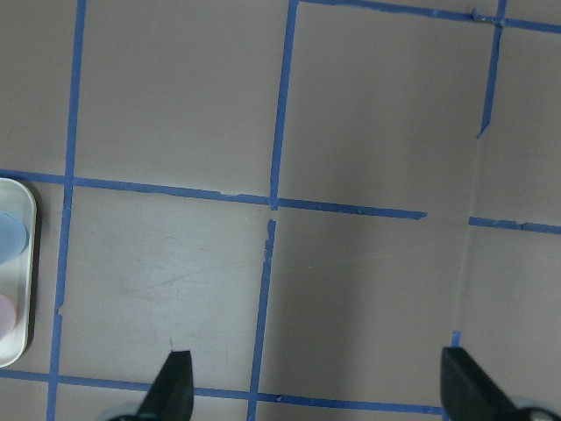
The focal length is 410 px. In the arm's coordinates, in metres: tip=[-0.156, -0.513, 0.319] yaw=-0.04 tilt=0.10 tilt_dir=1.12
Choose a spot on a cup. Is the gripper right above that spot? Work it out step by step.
Cup: at (12, 230)
Going straight down, the gripper lands at: (284, 255)
Error right in the picture ≈ -0.311 m
Error up in the picture ≈ 0.038 m
Picture right, in the arm's axes = (cos(yaw), sin(yaw)) = (cos(-0.04), sin(-0.04)) = (0.999, -0.040)
Picture up, in the arm's axes = (-sin(yaw), cos(yaw)) = (0.040, 0.999)
Move = error right × picture right + error up × picture up = -0.311 × (0.999, -0.040) + 0.038 × (0.040, 0.999) = (-0.309, 0.050) m
New position = tip + move = (-0.156, -0.513) + (-0.309, 0.050) = (-0.465, -0.463) m
Length of the move = √((-0.309)² + 0.050²) = 0.313 m
Lined up (within 0.02 m)? 0.313 ≥ 0.02, so no
